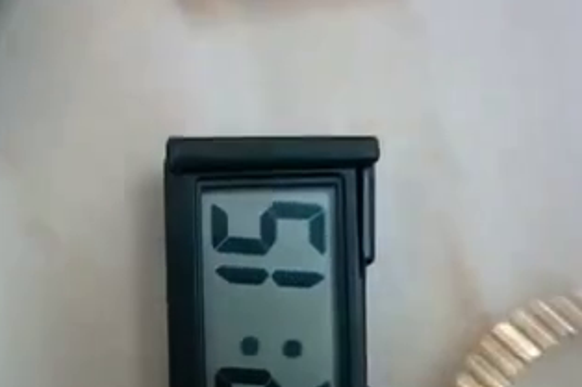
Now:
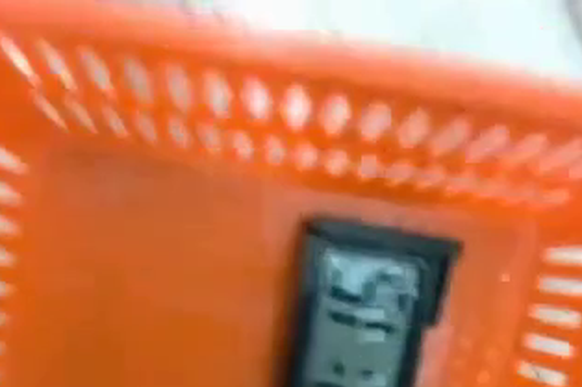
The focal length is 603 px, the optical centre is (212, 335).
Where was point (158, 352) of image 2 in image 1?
out of view
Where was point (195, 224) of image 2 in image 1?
out of view
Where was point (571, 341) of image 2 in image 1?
out of view
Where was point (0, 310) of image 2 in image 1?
out of view
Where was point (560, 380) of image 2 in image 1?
out of view
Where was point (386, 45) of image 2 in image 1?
out of view
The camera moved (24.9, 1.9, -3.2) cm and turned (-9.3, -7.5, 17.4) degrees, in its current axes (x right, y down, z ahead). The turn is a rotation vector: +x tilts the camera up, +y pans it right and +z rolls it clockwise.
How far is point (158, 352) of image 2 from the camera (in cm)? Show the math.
In image 1: out of view, so can't triangulate
Depth ≈ 15.2 cm
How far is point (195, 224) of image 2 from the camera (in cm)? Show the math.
In image 1: out of view, so can't triangulate
Depth ≈ 14.7 cm
